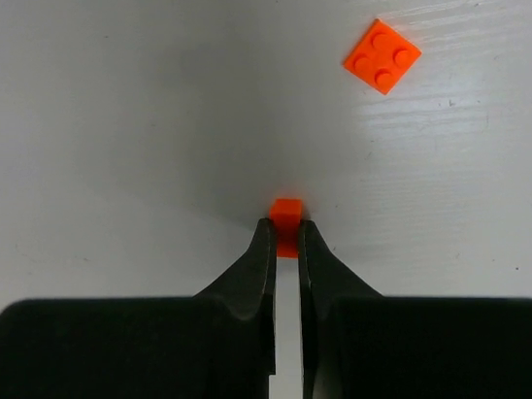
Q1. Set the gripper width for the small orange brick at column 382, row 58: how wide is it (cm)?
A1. 1.6

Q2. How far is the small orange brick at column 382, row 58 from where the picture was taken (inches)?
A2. 4.3

